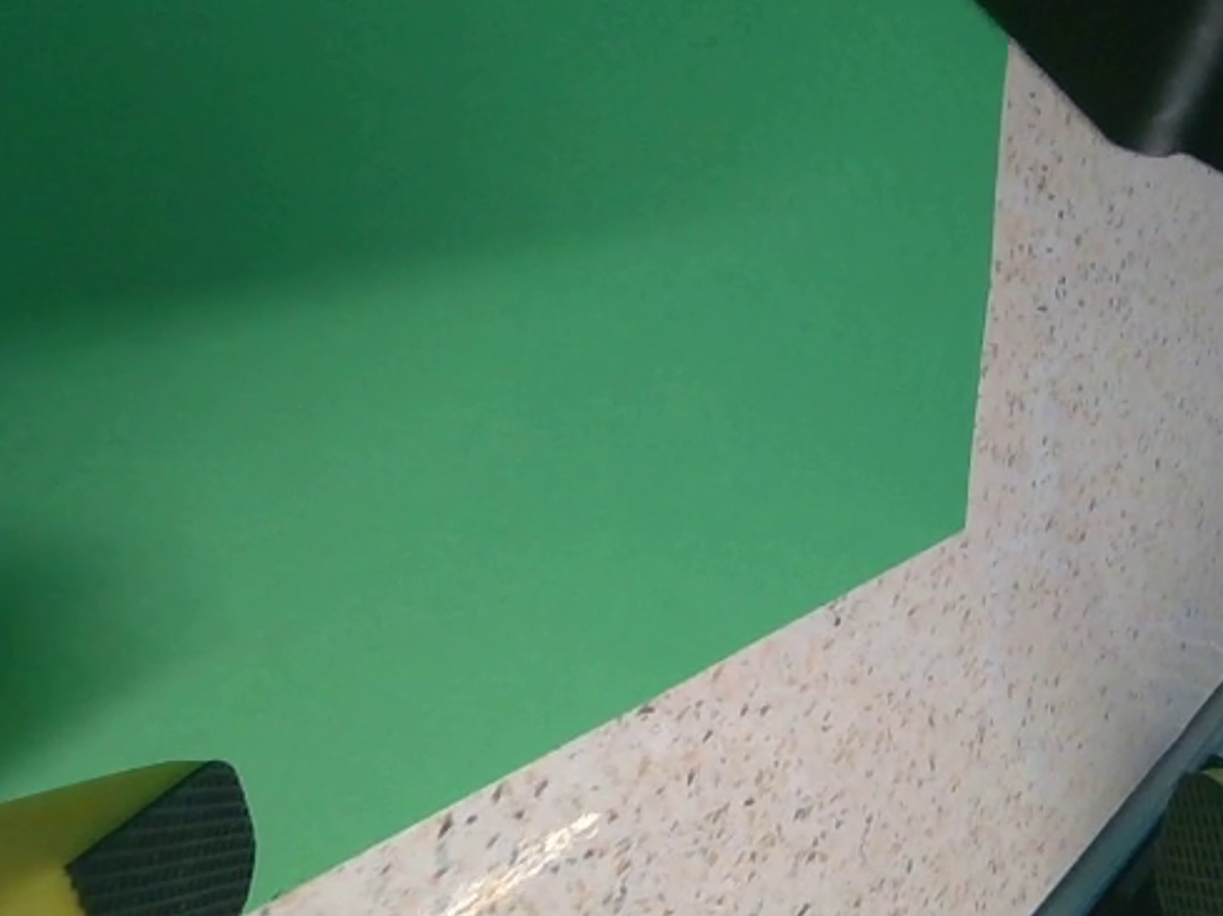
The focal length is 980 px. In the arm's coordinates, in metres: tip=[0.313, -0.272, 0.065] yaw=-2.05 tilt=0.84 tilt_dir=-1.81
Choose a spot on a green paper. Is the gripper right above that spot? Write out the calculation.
Green paper: at (441, 271)
Going straight down, the gripper lands at: (405, 635)
Error right in the image ≈ 0.010 m
Error up in the image ≈ 0.047 m
Image right, in the arm's axes = (cos(yaw), sin(yaw)) = (cos(-2.05), sin(-2.05)) = (-0.461, -0.887)
Image up, in the arm's axes = (-sin(yaw), cos(yaw)) = (0.887, -0.461)
Move = error right × image right + error up × image up = 0.010 × (-0.461, -0.887) + 0.047 × (0.887, -0.461) = (0.037, -0.031) m
Target = tip + move = (0.313, -0.272) + (0.037, -0.031) = (0.350, -0.303) m
Distance to move = √(0.037² + (-0.031)²) = 0.048 m
Lined up (within 0.02 m)? 0.048 ≥ 0.02, so no
